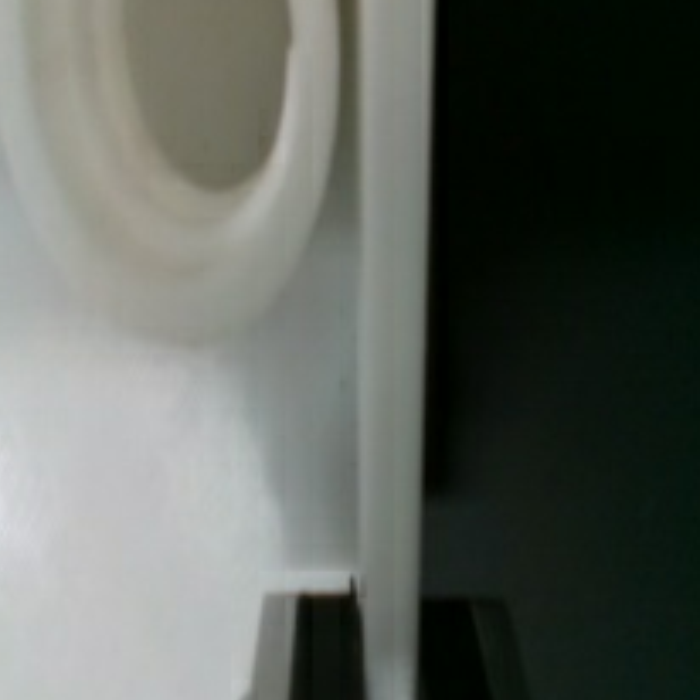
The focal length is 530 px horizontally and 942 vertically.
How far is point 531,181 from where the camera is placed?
9.4cm

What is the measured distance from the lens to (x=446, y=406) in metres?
0.102

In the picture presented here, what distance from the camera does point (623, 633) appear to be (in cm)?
11.4

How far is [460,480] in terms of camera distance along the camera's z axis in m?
0.105

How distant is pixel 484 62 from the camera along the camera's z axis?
0.090 meters

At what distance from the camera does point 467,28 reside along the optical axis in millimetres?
89

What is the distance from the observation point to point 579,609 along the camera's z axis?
11.2 cm

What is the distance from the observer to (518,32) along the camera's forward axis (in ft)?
0.292
